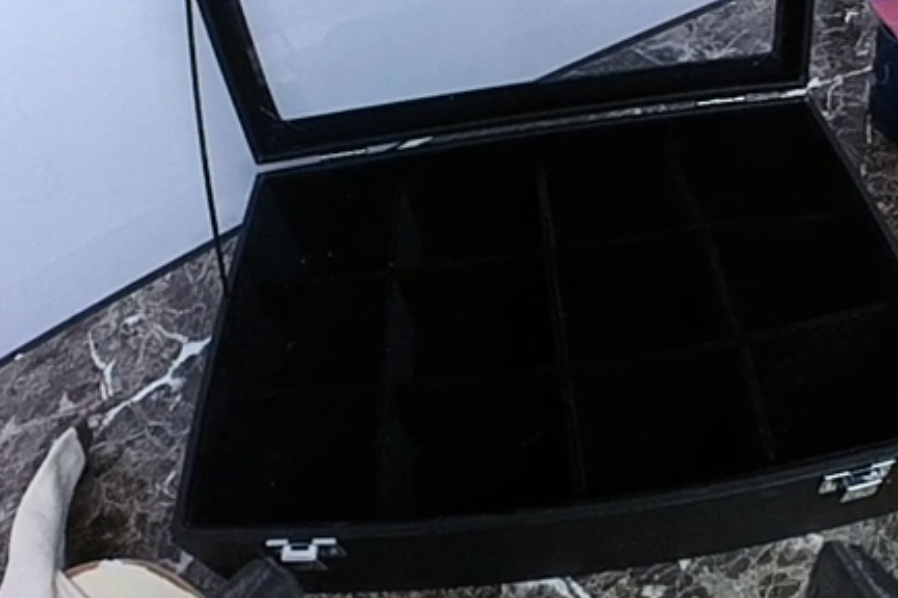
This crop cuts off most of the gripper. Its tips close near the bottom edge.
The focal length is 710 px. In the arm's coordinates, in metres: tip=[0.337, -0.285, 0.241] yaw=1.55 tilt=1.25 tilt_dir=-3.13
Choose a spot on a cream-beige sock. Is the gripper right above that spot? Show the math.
Cream-beige sock: at (38, 553)
Spot straight below the gripper: below the image
Offset right in the image ~ -0.288 m
Offset up in the image ~ 0.059 m
Image right, in the arm's axes = (cos(yaw), sin(yaw)) = (cos(1.55), sin(1.55)) = (0.021, 1.000)
Image up, in the arm's axes = (-sin(yaw), cos(yaw)) = (-1.000, 0.021)
Move = offset right * image right + offset up * image up = -0.288 * (0.021, 1.000) + 0.059 * (-1.000, 0.021) = (-0.065, -0.287) m
New position = tip + move = (0.337, -0.285) + (-0.065, -0.287) = (0.272, -0.572) m
Length of the move = sqrt((-0.065)**2 + (-0.287)**2) = 0.294 m
Lined up (within 0.02 m)? 0.294 >= 0.02, so no
